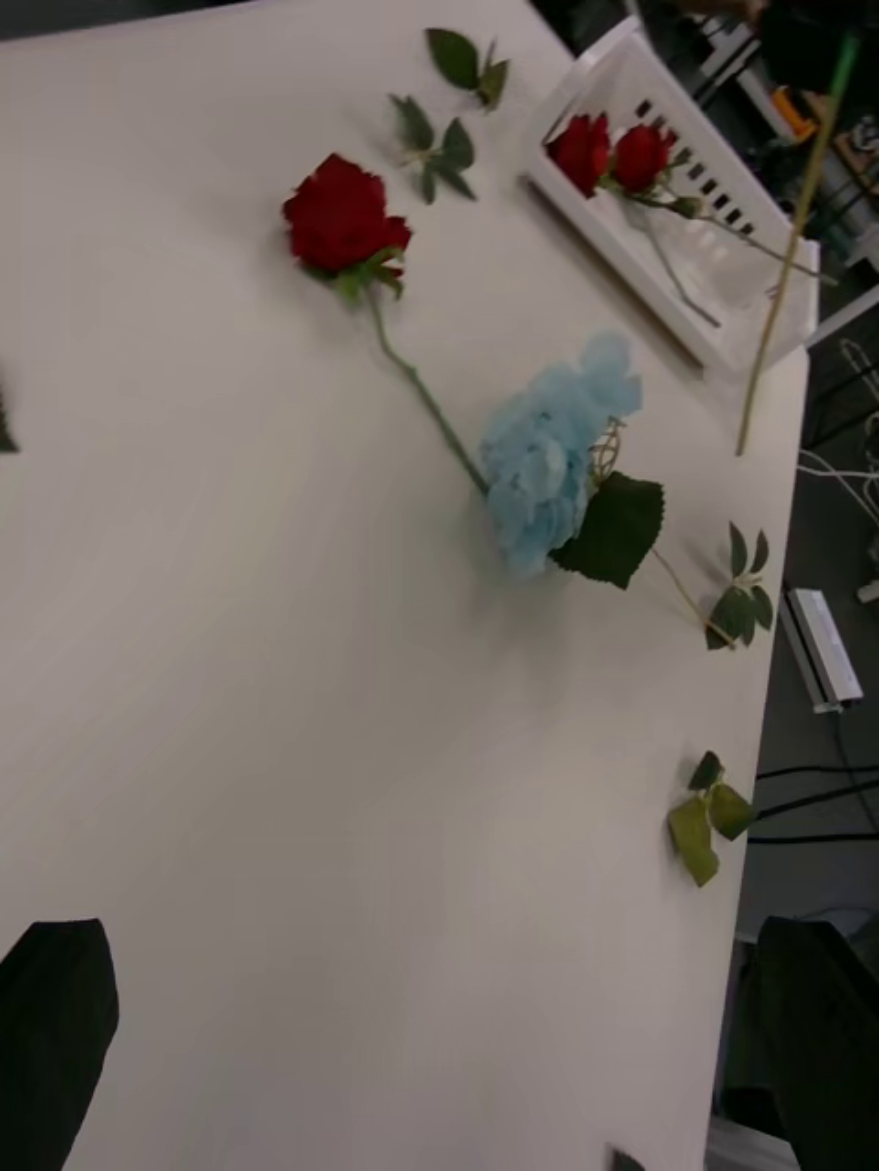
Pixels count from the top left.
Looking at the leaf sprig at pixel <447, 160> and the blue flower at pixel <539, 458>, what sits nearer the lens is the blue flower.
The rose stem at pixel <403, 368> lies at roughly 52.3 centimetres from the camera.
To grasp the red rose at pixel <339, 213>, the gripper must open about 7.1 centimetres.
Of the red flower at pixel <640, 160> and the red rose at pixel <339, 213>, the more distant from the viewpoint is the red flower.
